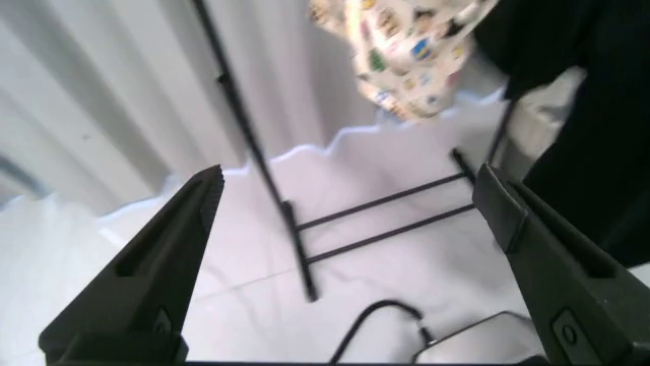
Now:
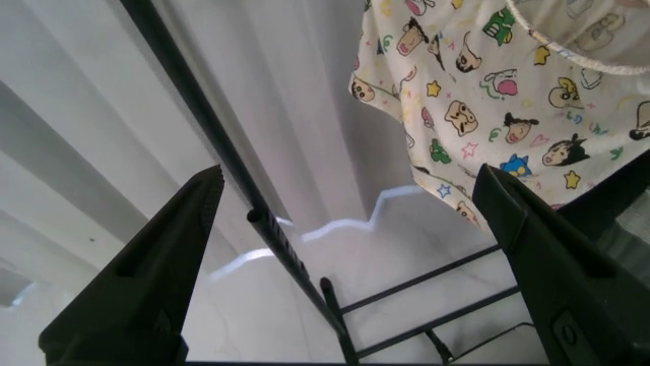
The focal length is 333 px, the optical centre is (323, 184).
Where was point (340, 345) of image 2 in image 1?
[295, 254]
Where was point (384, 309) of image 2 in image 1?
[335, 225]
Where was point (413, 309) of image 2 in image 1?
[360, 226]
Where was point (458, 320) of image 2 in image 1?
[396, 236]
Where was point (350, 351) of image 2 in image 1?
[302, 258]
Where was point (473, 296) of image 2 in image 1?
[412, 218]
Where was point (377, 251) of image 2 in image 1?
[335, 180]
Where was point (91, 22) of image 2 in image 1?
out of view
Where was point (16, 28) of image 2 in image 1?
out of view
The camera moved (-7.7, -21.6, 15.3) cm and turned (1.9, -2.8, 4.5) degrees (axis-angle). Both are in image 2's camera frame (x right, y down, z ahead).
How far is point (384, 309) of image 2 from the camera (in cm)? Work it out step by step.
Match in image 1: (335, 225)
Lens distortion: small
With the camera's turn undone = (335, 225) rotated by (-1.9, 2.8, -4.5) degrees = (355, 235)
Shift in y = 235 - 309 = -74 px
Pixels from centre = 235 - 184 = 51 px
Depth = (focal length * move down - pixels from centre * move ahead) / shift = (333 * (-21.6) - 51 * 15.3) / (-74) = (-7192.8 - 780.3) / (-74) = -7973.1 / (-74) = 107.7 cm
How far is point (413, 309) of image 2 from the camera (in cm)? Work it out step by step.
Match in image 1: (360, 226)
Lens distortion: small
With the camera's turn undone = (360, 226) rotated by (-1.9, 2.8, -4.5) degrees = (380, 234)
Shift in y = 234 - 309 = -75 px
Pixels from centre = 234 - 184 = 50 px
Depth = (focal length * move down - pixels from centre * move ahead) / shift = (333 * (-21.6) - 50 * 15.3) / (-75) = (-7192.8 - 765) / (-75) = -7957.8 / (-75) = 106.1 cm
